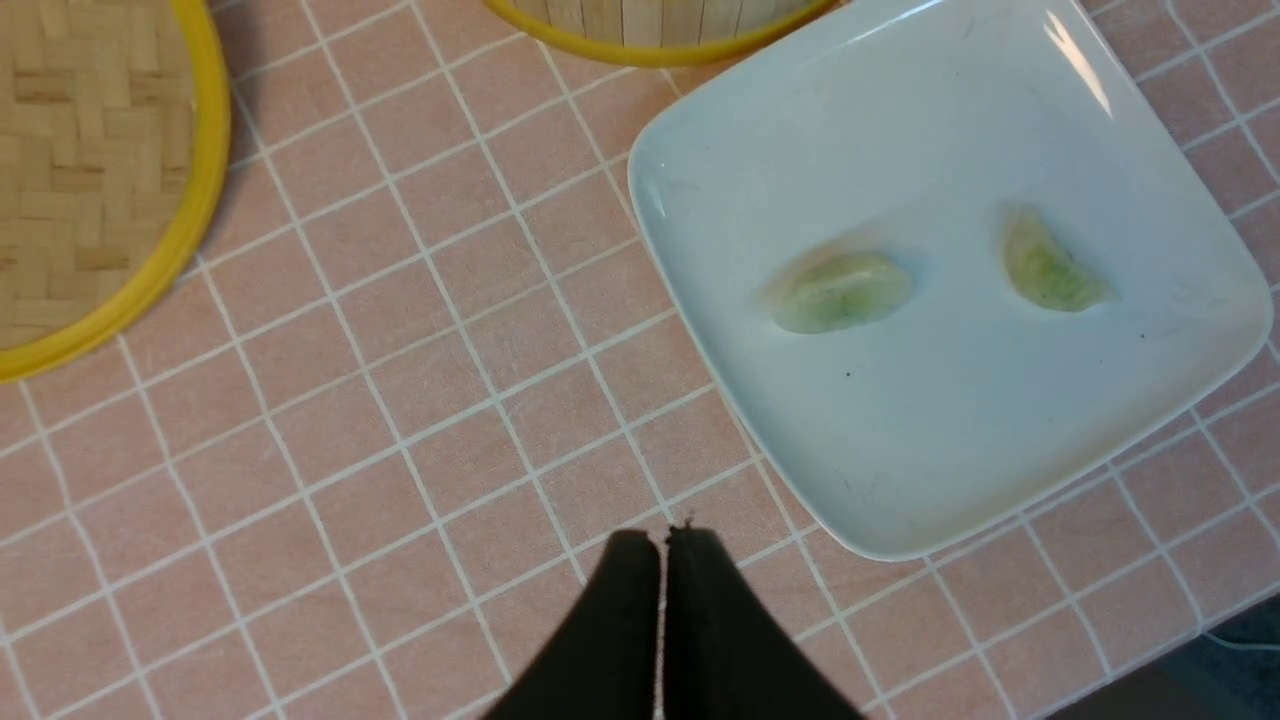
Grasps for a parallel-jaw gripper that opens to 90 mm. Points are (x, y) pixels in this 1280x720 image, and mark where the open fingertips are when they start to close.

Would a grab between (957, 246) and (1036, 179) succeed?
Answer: No

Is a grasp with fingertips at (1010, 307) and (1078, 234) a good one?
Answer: Yes

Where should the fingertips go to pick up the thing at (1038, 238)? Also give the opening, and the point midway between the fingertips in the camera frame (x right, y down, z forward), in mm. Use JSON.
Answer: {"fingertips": [[1015, 315], [1085, 243]], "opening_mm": 48, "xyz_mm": [188, -42, 419]}

